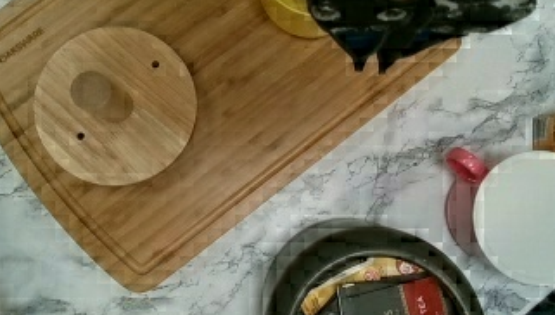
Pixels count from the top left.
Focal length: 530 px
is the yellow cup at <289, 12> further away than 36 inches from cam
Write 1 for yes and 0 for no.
0
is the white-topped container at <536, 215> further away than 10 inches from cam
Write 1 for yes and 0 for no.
1
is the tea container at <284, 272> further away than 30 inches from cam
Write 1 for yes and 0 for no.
0
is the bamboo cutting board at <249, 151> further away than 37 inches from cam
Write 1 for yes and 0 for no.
0
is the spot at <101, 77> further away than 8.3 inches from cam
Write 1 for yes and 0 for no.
1
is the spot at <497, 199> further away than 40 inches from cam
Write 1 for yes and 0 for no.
0
